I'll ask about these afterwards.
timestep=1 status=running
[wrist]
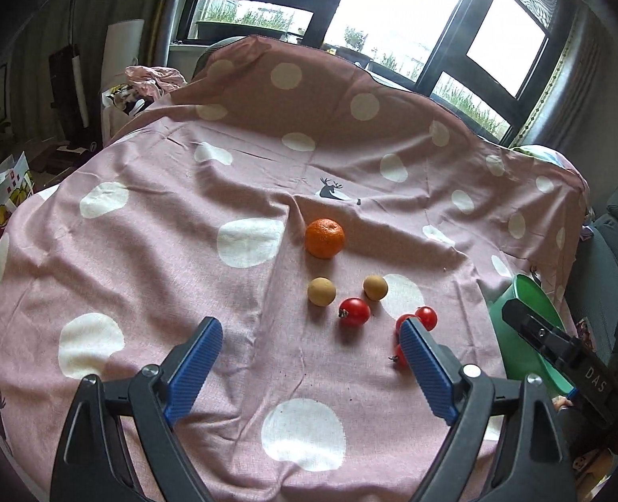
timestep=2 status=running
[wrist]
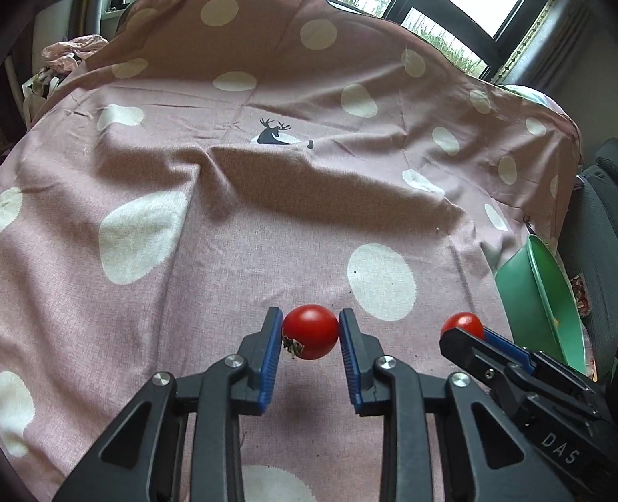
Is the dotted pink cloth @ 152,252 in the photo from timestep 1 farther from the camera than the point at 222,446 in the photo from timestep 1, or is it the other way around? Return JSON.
{"answer": "dotted pink cloth @ 152,252 in the photo from timestep 1"}

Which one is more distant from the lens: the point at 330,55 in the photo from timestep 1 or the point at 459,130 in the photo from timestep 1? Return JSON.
{"answer": "point at 459,130 in the photo from timestep 1"}

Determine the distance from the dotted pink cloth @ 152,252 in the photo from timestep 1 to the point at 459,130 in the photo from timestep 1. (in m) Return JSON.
{"answer_m": 0.707}

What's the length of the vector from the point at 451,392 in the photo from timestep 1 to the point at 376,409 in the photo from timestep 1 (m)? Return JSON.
{"answer_m": 0.142}

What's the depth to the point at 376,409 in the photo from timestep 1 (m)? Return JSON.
{"answer_m": 0.172}

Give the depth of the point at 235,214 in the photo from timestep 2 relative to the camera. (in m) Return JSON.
{"answer_m": 0.179}

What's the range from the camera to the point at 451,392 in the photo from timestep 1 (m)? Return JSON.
{"answer_m": 0.061}

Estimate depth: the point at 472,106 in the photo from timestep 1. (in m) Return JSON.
{"answer_m": 0.995}

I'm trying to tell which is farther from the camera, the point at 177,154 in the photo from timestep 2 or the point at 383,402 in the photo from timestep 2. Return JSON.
{"answer": "point at 177,154 in the photo from timestep 2"}

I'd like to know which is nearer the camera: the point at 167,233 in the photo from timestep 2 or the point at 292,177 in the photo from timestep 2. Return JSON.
{"answer": "point at 167,233 in the photo from timestep 2"}

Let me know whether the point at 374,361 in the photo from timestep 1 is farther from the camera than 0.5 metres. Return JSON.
{"answer": false}

